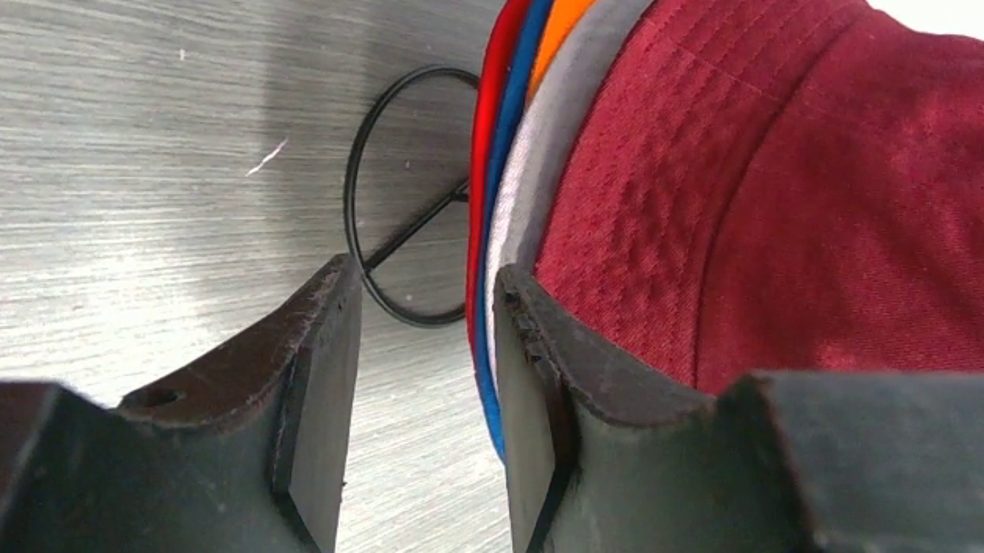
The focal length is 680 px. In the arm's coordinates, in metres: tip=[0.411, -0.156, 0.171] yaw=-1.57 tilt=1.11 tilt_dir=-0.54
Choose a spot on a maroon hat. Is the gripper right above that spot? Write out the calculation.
Maroon hat: pixel (823, 216)
Spot straight below the gripper: (139, 241)
Offset right in the image ≈ 0.097 m
Offset up in the image ≈ 0.012 m
Image right, in the arm's axes = (cos(yaw), sin(yaw)) = (cos(-1.57), sin(-1.57)) = (0.001, -1.000)
Image up, in the arm's axes = (-sin(yaw), cos(yaw)) = (1.000, 0.001)
Move = offset right × image right + offset up × image up = 0.097 × (0.001, -1.000) + 0.012 × (1.000, 0.001) = (0.012, -0.097) m
Target = tip + move = (0.411, -0.156) + (0.012, -0.097) = (0.423, -0.253) m
Distance to move = √(0.012² + (-0.097)²) = 0.098 m
Lined up (within 0.02 m)? 0.098 ≥ 0.02, so no
